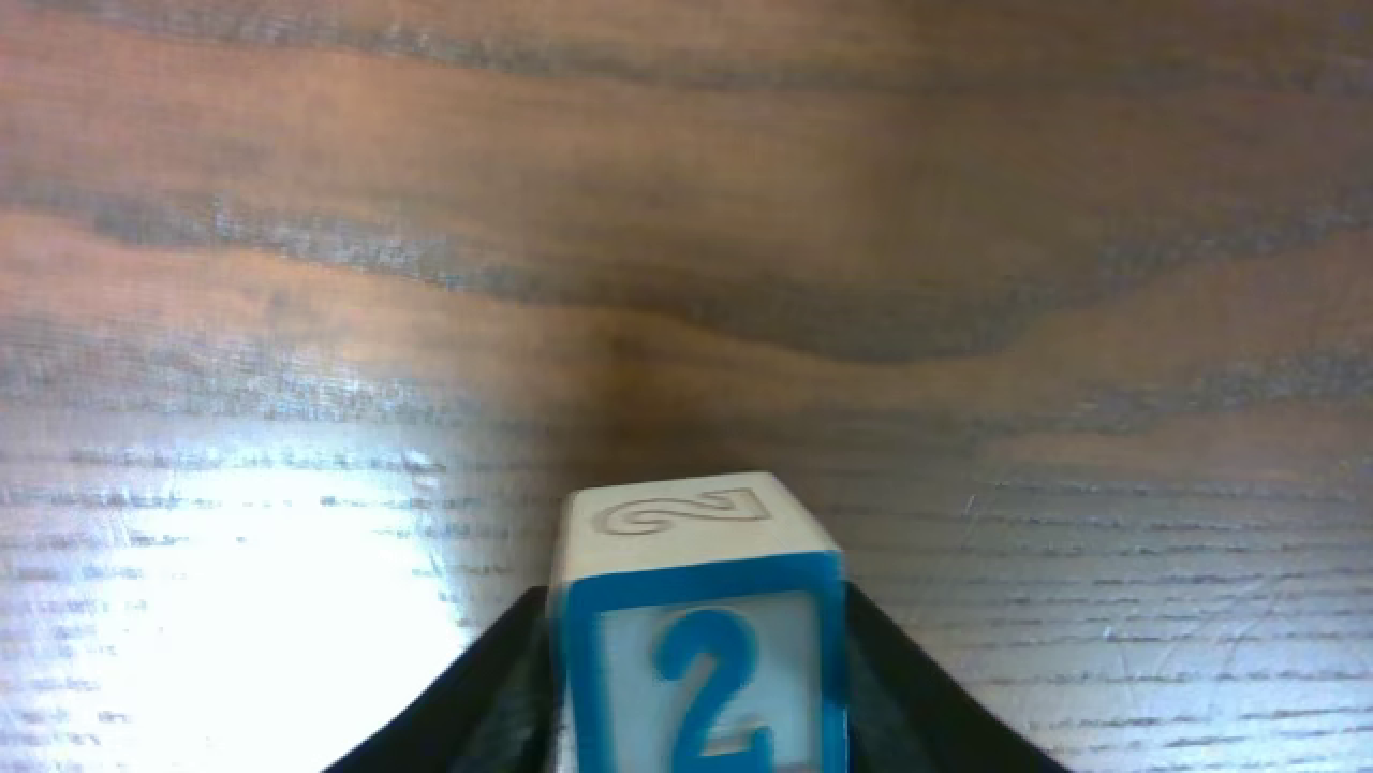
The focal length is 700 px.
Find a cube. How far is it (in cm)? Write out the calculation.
Location: (698, 572)
Opposite edges: (552, 628), (842, 621)
Size in pixels = sqrt((842 - 552)^2 + (628 - 621)^2) = 290 px
Actual size: about 3.1 cm
Distance = focal length * actual size / size in pixels = 700 * 3.1 / 290 = 7.5 cm
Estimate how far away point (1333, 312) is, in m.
0.11
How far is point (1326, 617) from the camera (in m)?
0.12
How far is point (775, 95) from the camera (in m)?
0.10
